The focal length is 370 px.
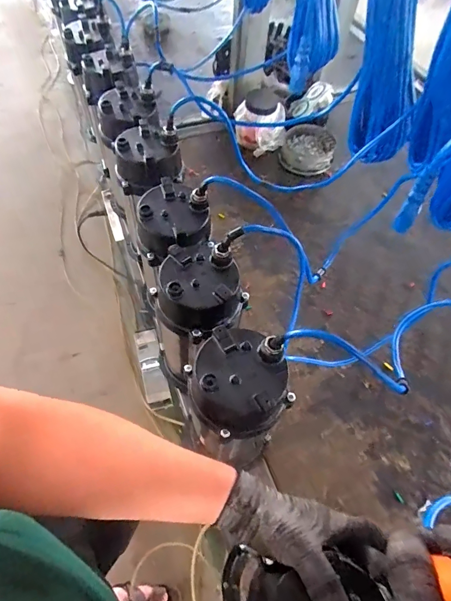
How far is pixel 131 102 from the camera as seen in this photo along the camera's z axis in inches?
28.62

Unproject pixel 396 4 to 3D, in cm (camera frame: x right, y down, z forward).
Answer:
(20.2, -35.0, 47.4)

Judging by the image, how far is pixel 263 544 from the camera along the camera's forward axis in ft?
1.111

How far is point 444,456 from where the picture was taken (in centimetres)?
64.1

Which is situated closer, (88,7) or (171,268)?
(171,268)

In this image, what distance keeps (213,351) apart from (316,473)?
1.025 ft

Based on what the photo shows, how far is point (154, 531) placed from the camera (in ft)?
3.806

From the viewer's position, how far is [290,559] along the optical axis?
12.61 inches

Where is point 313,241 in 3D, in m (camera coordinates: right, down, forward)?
(0.202, -0.134, 0.887)

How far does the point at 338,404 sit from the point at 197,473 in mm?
401

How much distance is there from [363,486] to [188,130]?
3.363ft

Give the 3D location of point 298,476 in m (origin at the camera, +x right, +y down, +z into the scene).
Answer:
(0.117, 0.286, 0.601)

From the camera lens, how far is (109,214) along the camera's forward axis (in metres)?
1.159

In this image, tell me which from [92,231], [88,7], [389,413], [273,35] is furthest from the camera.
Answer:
[92,231]

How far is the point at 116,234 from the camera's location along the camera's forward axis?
123.2cm

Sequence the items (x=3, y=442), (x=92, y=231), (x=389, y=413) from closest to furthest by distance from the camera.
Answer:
(x=3, y=442)
(x=389, y=413)
(x=92, y=231)

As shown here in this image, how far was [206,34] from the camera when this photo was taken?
4.674 feet

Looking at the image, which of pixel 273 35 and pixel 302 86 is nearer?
pixel 302 86

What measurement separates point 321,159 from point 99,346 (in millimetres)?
1478

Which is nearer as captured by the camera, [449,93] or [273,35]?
[449,93]

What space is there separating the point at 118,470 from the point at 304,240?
0.689 meters

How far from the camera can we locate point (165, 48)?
55.63 inches

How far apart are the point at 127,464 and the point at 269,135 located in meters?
0.896
